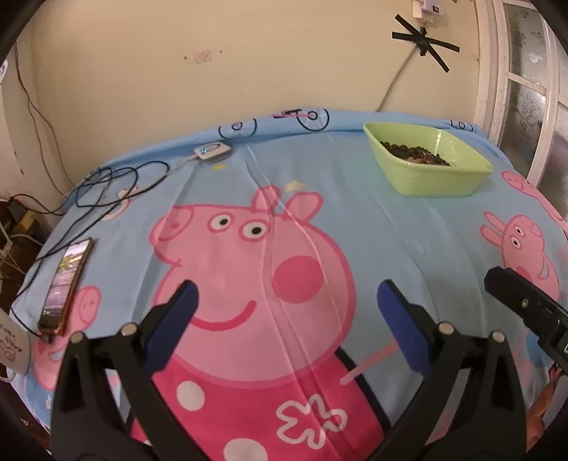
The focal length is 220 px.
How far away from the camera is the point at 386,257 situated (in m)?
0.182

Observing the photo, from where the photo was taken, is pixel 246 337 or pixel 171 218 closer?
pixel 246 337

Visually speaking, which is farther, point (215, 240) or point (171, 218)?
point (171, 218)

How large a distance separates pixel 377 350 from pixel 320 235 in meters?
0.120

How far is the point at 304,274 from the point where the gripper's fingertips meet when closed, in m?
0.053

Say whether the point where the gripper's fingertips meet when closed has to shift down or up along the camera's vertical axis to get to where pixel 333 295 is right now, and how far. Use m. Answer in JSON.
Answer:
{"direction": "down", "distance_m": 0.020}

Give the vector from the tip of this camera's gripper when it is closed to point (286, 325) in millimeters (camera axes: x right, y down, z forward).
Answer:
(0, 38, 18)

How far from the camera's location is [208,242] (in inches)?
8.70

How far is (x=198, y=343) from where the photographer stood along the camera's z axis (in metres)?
0.140

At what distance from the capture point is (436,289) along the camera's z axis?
0.149m

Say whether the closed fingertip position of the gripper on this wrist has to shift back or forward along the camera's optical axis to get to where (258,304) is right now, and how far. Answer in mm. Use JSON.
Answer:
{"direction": "forward", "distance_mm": 33}

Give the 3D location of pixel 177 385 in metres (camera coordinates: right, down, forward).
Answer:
(-0.080, 0.117, 0.113)

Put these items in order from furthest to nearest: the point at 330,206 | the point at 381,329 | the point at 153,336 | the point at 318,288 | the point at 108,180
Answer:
the point at 108,180, the point at 330,206, the point at 318,288, the point at 381,329, the point at 153,336

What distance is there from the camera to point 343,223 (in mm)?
222

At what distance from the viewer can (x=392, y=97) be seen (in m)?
0.414

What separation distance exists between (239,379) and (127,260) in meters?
0.192

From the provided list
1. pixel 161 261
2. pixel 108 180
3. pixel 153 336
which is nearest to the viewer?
pixel 153 336

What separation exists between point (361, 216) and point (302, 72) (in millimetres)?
347

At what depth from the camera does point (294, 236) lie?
216 millimetres

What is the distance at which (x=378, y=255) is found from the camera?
18.5 centimetres

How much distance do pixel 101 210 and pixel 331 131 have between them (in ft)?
1.624

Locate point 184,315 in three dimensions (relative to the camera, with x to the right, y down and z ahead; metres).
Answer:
(-0.049, 0.043, 0.089)

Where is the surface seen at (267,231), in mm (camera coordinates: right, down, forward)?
(-20, 6, 224)

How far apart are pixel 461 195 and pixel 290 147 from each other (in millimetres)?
294

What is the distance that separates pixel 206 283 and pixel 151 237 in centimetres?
11.5

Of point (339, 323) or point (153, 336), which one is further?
point (339, 323)

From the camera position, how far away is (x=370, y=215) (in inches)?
8.86
